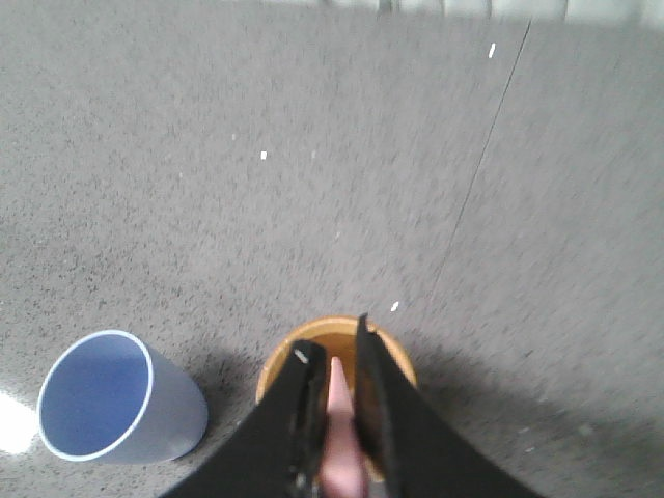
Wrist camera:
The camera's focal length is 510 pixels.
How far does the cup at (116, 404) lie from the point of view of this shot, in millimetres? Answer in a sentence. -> The cup at (116, 404) lies at roughly 370 mm from the camera.
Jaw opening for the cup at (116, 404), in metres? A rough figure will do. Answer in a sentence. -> A grasp on the cup at (116, 404) requires a jaw opening of about 0.11 m.
